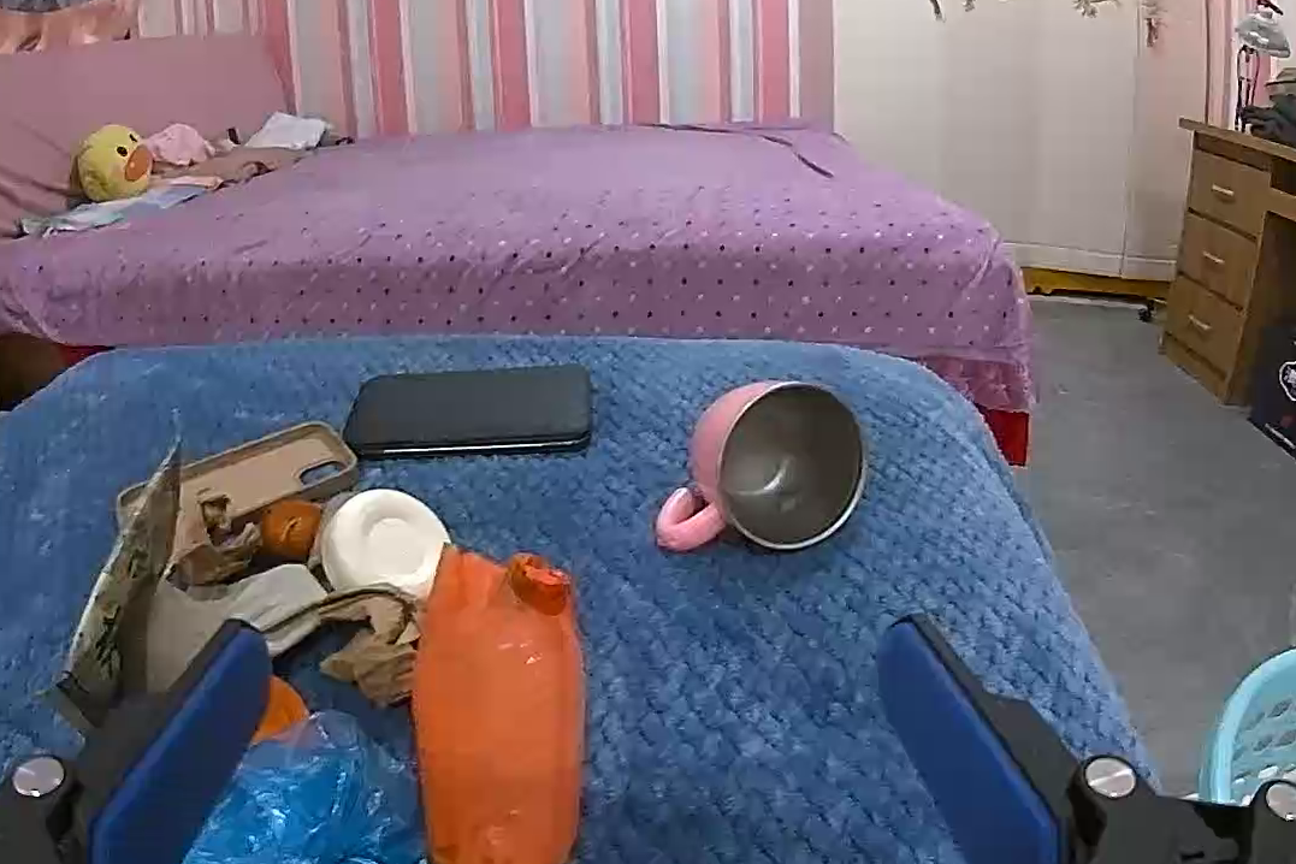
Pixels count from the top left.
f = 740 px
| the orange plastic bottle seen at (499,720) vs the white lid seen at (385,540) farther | white lid |
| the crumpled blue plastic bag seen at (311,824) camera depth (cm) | 16.6 |
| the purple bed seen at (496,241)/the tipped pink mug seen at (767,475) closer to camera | tipped pink mug |
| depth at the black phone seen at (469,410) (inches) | 18.0 |
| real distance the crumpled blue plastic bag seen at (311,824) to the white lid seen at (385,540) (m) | 0.160 |
